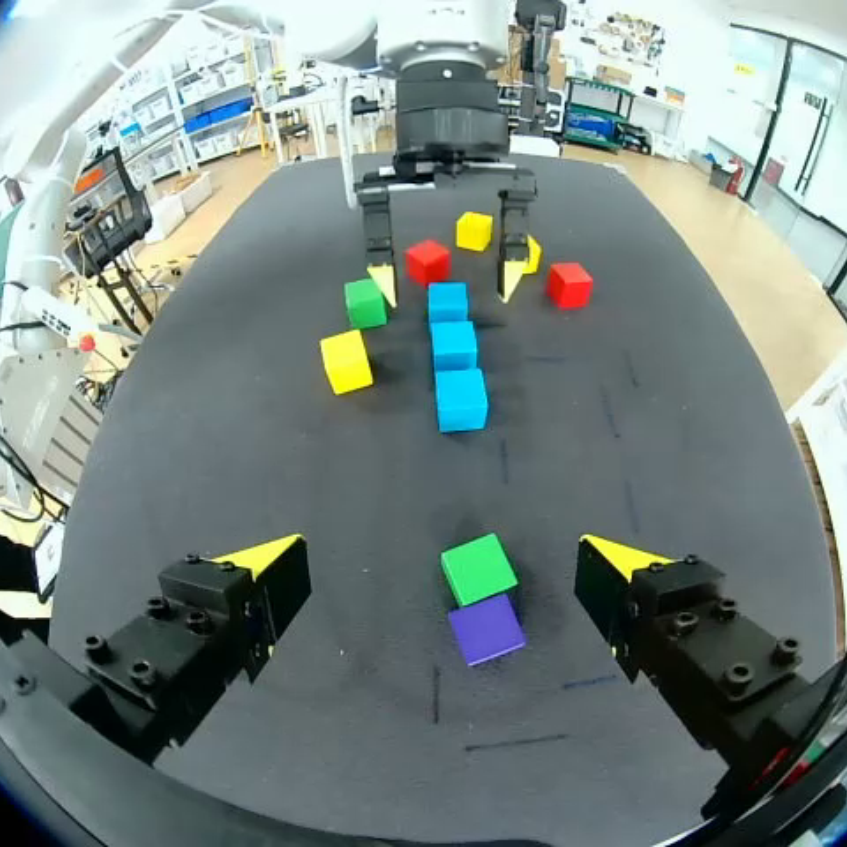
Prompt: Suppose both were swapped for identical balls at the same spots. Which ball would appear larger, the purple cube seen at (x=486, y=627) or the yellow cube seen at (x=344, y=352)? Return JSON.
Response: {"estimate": "the purple cube"}

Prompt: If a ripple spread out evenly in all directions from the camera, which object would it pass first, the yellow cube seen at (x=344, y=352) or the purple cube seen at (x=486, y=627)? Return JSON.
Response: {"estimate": "the purple cube"}

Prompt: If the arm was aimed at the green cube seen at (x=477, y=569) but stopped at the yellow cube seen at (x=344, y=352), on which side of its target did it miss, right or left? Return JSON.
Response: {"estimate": "left"}

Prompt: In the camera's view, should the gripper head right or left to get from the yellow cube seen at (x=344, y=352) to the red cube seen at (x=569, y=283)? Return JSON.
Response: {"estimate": "right"}

